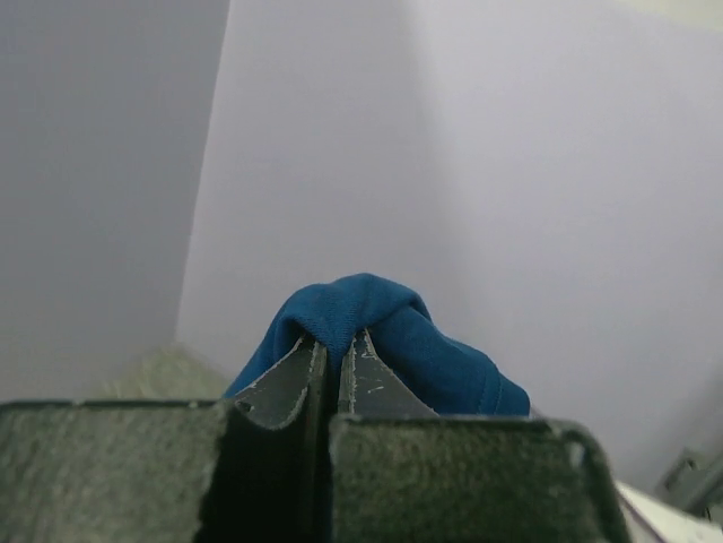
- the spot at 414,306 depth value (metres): 0.152
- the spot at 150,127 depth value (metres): 0.720
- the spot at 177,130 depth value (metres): 0.779
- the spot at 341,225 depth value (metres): 0.807
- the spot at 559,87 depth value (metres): 0.635
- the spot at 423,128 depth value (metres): 0.712
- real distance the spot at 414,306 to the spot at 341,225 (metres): 0.665
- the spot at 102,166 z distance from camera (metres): 0.664
